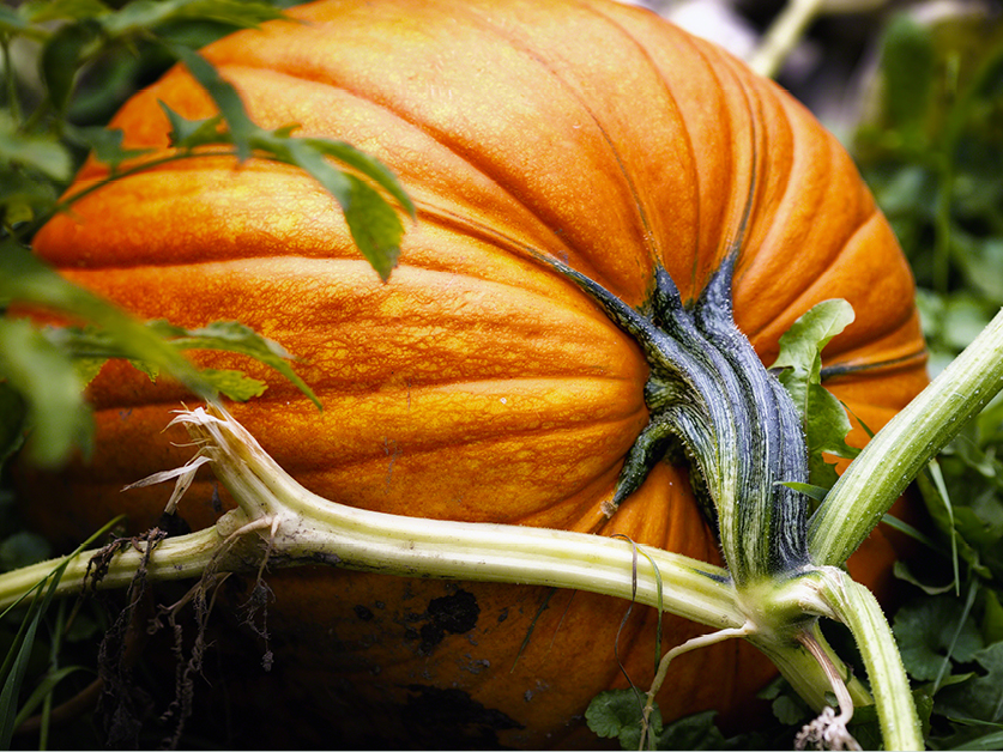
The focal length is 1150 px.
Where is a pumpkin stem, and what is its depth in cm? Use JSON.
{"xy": [714, 420], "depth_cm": 37.6}
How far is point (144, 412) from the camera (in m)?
0.394
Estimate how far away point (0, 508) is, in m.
0.488
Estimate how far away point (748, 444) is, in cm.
37.2
